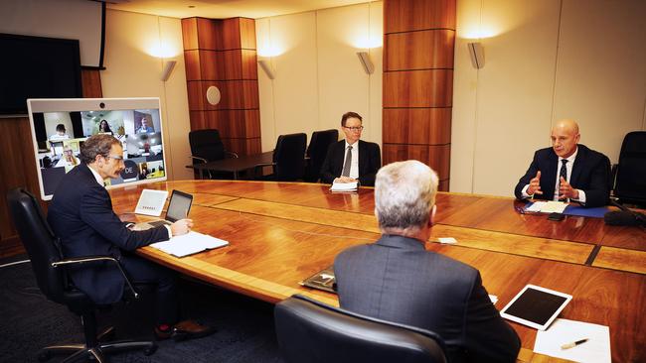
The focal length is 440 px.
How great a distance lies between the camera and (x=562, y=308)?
4.96 feet

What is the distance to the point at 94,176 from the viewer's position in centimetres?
255

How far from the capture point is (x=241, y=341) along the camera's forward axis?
2.85 meters

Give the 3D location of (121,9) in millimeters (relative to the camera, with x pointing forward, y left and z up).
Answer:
(6125, 2782, 2384)

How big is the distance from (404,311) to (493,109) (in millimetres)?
4900

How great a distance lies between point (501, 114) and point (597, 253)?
3.72m

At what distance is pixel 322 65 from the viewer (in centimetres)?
678

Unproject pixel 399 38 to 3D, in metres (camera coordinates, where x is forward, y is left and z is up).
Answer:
(5.52, -0.95, 1.79)

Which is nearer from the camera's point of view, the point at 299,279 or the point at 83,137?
the point at 299,279

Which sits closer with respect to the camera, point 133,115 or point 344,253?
point 344,253

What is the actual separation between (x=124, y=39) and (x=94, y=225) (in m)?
4.75

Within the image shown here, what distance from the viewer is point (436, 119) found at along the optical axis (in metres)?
5.47

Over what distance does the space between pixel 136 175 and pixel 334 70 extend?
383cm

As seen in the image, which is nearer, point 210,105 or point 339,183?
point 339,183

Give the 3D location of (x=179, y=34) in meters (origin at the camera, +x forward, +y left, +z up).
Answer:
(6.94, 2.25, 2.31)

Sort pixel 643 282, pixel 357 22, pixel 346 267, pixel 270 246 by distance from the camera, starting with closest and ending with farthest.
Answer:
pixel 346 267, pixel 643 282, pixel 270 246, pixel 357 22

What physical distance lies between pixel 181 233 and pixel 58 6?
4.18 meters

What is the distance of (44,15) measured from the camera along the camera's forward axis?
505cm

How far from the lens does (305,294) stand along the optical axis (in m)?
1.73

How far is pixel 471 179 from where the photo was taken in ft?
19.1

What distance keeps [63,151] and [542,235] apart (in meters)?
3.27

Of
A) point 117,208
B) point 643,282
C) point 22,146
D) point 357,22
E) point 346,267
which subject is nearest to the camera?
point 346,267

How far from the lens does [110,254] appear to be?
2.50 m
